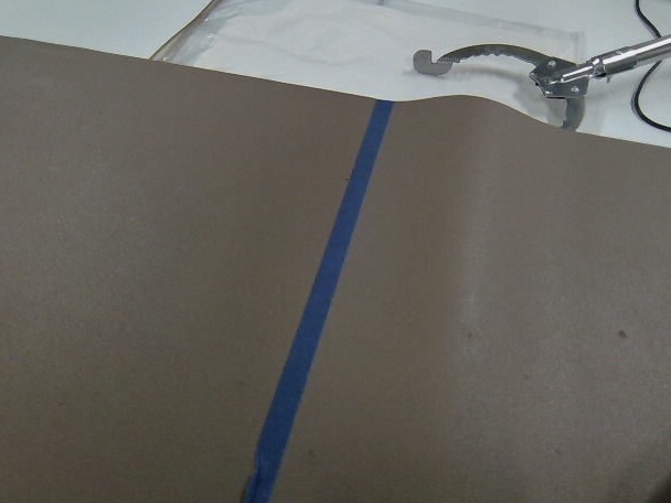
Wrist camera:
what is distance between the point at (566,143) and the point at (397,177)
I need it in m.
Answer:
0.092 meters
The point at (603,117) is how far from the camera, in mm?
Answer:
434 millimeters
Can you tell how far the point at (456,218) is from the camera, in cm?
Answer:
23.9 centimeters
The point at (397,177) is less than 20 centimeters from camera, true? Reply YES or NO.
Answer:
NO
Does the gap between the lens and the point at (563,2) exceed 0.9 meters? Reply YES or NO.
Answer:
NO
